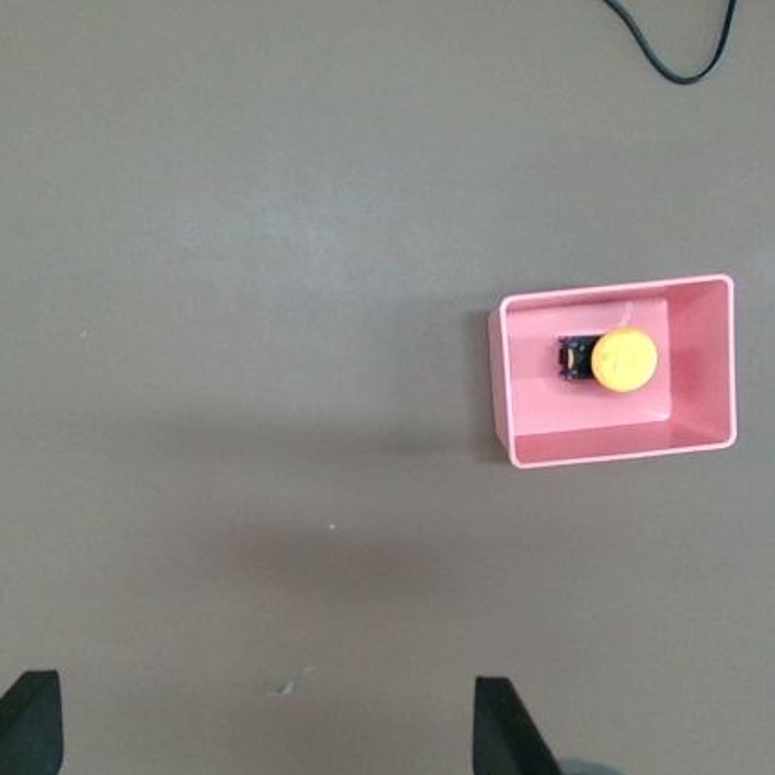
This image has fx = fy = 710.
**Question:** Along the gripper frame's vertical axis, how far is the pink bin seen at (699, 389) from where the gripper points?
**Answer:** 5.7 cm up

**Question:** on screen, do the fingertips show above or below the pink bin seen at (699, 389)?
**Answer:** below

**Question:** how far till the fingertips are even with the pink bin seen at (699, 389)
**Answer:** 31.8 cm

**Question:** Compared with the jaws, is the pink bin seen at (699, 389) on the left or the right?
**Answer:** right

